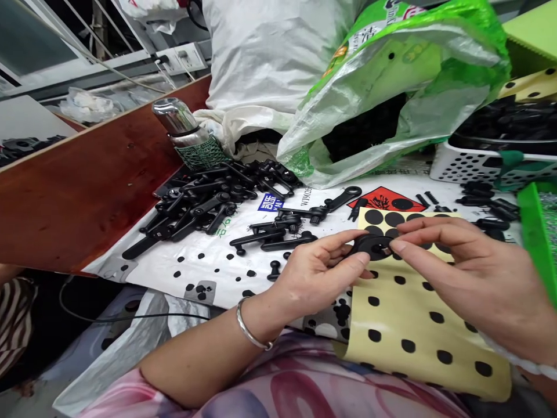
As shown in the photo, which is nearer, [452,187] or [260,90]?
[452,187]

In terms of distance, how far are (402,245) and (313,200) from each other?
226 millimetres

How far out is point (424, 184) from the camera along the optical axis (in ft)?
1.17

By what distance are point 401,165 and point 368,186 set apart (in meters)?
0.12

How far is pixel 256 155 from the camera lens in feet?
1.87

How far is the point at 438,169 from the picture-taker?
0.34 meters

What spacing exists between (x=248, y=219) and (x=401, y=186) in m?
0.32

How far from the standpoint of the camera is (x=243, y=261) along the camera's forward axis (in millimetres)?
308

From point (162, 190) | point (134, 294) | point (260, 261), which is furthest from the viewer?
point (134, 294)

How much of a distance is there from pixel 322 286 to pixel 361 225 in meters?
0.19

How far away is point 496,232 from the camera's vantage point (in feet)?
0.86

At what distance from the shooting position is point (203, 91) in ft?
1.72

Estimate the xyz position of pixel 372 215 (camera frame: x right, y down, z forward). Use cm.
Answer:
(16.7, 1.5, 32.1)

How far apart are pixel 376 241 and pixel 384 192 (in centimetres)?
22.9

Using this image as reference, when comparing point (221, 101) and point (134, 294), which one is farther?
point (134, 294)

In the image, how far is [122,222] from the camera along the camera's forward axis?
368 mm

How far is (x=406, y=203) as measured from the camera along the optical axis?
0.33 m

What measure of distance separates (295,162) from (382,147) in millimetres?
153

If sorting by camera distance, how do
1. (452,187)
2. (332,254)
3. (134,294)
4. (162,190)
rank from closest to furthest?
(332,254)
(452,187)
(162,190)
(134,294)

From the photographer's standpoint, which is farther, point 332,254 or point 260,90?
point 260,90

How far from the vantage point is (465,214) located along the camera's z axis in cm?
29.6

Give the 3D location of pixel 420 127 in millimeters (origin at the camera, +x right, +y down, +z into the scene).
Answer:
(243, -185, 309)

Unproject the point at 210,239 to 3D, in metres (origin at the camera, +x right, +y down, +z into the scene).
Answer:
(-0.133, 0.080, 0.352)
